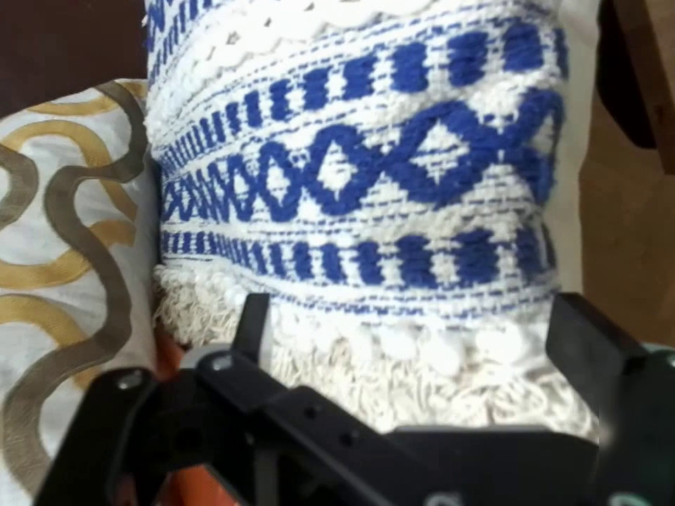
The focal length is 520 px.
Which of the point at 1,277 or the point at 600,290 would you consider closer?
the point at 1,277

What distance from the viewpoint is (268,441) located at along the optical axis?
0.299ft

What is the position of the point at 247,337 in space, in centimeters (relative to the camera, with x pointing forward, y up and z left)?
(12.8, -2.1, 2.2)

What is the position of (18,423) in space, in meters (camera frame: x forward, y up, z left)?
(0.285, -0.097, 0.182)

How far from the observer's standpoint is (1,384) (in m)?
0.295

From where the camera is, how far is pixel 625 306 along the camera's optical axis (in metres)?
1.240

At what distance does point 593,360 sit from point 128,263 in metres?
0.332

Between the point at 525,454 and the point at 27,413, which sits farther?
the point at 27,413

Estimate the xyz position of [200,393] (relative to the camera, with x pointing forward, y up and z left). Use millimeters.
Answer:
(110, -30, 30)

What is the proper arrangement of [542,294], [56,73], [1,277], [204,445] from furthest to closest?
[56,73] → [1,277] → [542,294] → [204,445]

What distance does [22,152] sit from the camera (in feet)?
1.293

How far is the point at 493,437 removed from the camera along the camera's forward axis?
96 mm

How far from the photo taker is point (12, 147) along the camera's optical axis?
1.305 ft

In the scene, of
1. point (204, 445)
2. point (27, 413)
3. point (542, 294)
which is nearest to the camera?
point (204, 445)

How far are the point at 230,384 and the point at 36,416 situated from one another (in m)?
0.245

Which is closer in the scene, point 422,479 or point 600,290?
point 422,479

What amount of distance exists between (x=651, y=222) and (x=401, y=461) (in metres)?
1.340

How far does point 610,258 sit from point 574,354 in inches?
47.36

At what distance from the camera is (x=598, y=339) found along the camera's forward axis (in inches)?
5.33

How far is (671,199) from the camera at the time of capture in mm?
1212

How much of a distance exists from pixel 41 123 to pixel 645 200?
1226 mm

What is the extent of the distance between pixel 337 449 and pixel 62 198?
0.367 m

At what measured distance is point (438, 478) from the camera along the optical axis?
0.075 meters
